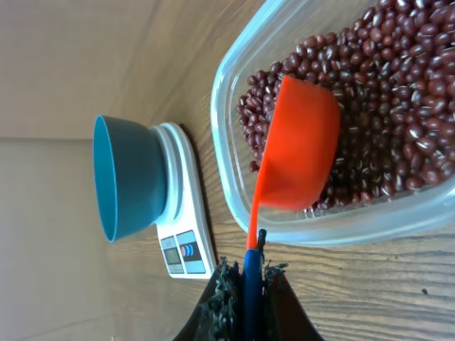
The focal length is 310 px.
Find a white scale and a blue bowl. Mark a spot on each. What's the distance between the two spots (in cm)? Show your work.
White scale: at (184, 241), depth ~ 40.6 cm
Blue bowl: at (130, 171), depth ~ 34.4 cm
Difference across the image ~ 10.3 cm
Depth difference = 40.6 - 34.4 = 6.2 cm
Distance = sqrt(difference across the image**2 + depth difference**2) = sqrt(10.3**2 + 6.2**2) = 12.0 cm
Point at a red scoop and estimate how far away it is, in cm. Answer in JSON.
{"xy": [304, 124], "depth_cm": 12.5}
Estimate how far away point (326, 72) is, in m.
0.168
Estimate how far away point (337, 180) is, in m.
0.171
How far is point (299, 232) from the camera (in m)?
0.147
